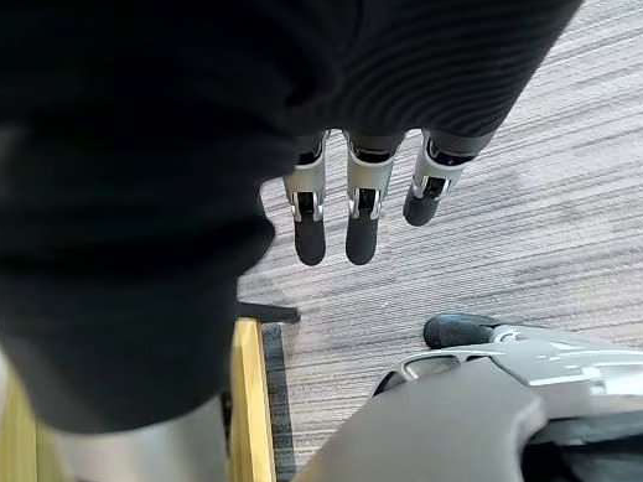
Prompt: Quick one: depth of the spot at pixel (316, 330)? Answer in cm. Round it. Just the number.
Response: 59

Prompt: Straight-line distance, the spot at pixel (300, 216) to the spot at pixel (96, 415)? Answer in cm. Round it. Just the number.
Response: 12

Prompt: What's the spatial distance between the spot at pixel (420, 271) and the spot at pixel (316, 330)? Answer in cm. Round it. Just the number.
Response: 19

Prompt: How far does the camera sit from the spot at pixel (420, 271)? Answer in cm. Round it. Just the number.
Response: 54

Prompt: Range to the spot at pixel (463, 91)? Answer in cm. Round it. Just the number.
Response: 8

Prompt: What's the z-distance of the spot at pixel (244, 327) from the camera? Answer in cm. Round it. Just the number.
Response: 54

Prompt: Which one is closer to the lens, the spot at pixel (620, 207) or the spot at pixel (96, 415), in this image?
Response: spot at pixel (96, 415)

